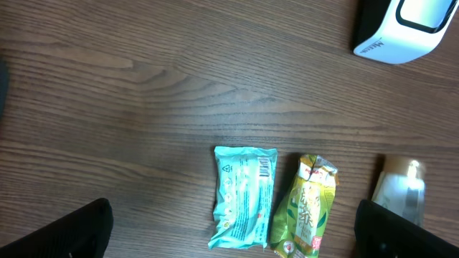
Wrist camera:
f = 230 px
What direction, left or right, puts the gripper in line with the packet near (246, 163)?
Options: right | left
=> right
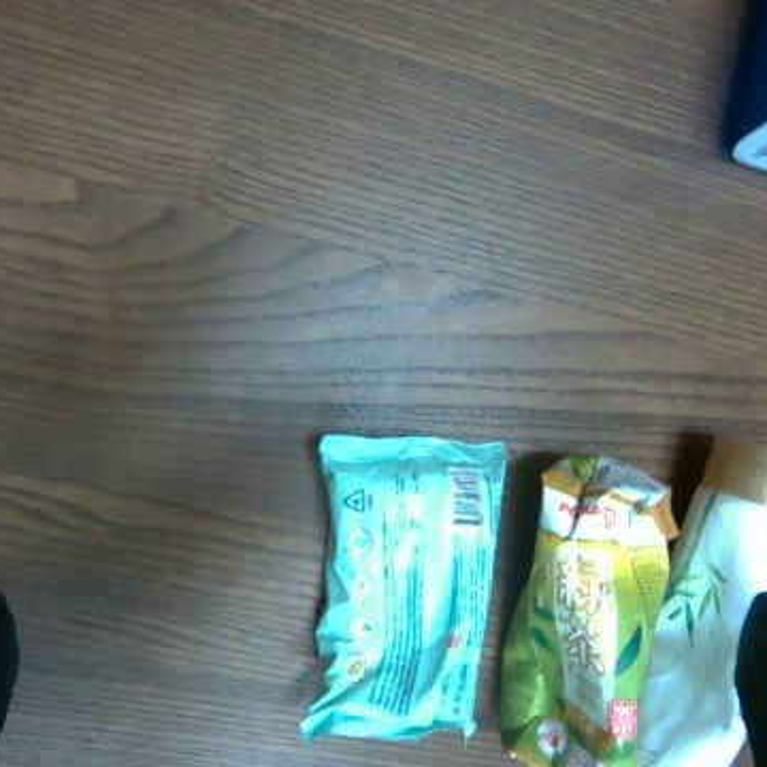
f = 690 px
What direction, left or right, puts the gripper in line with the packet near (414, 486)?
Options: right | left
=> right
